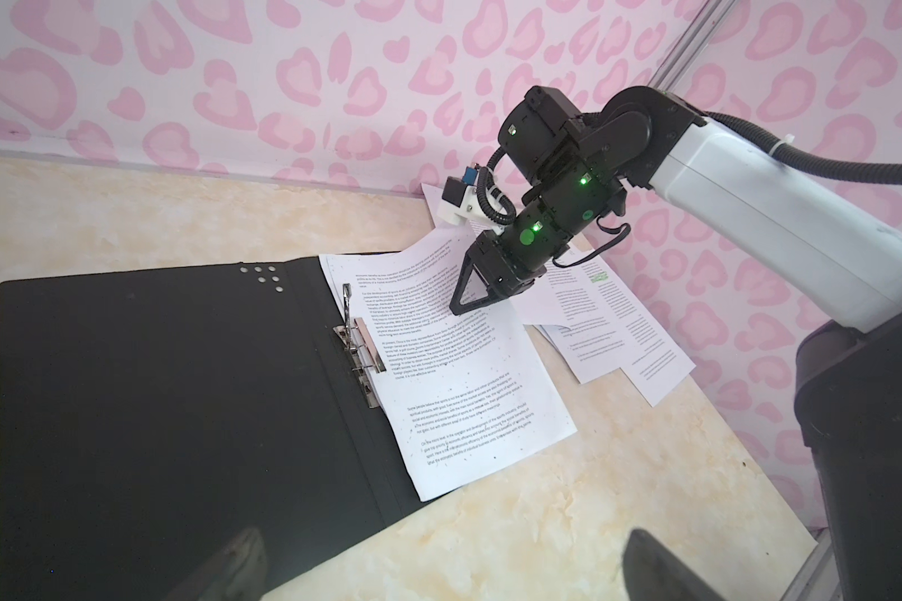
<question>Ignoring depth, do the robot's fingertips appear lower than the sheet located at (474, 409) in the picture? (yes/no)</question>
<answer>yes</answer>
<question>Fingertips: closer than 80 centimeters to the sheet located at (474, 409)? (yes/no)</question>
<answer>yes</answer>
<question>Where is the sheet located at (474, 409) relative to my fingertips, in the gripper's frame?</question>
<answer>right by 4.4 centimeters, then down by 18.4 centimeters, then forward by 29.8 centimeters</answer>
